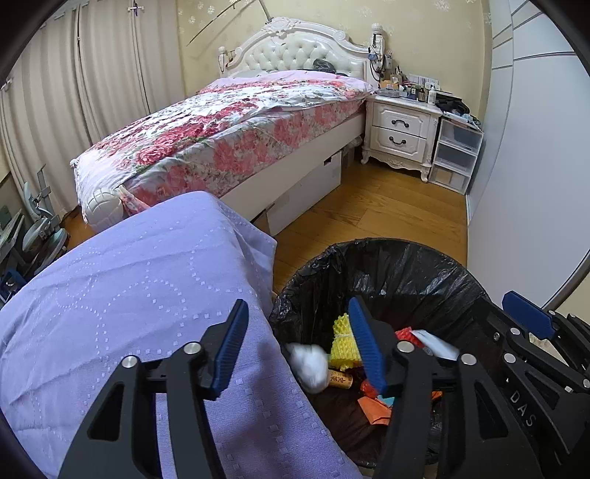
The real-world distance between the spot at pixel (177,263) and the spot at pixel (285,209) is approximately 92.6 cm.
The camera depth at the cloth @ (111,287) is 16.3 cm.
Of the bedspread @ (221,139) and the spot at pixel (177,263), the one nearer the lens is the spot at pixel (177,263).
Comparing how far the spot at pixel (402,88) and the spot at pixel (231,385) are from the camera, the farther is the spot at pixel (402,88).
The estimated distance from the bedspread @ (221,139) to the cloth @ (111,287) is 54.1 cm.
The real-world distance between the spot at pixel (231,385) and the spot at pixel (402,88) is approximately 191.1 cm.
Comparing how far the spot at pixel (145,350) and the spot at pixel (177,72) are from the camera, the nearer is the spot at pixel (145,350).
